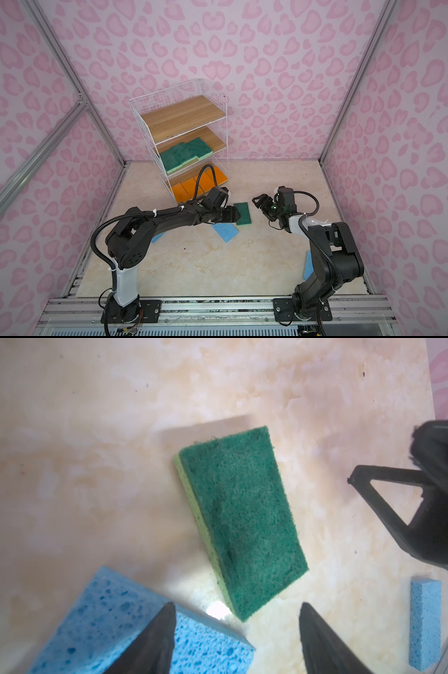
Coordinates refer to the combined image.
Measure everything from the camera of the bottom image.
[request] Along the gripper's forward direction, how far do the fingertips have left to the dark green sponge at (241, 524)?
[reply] Approximately 4.7cm.
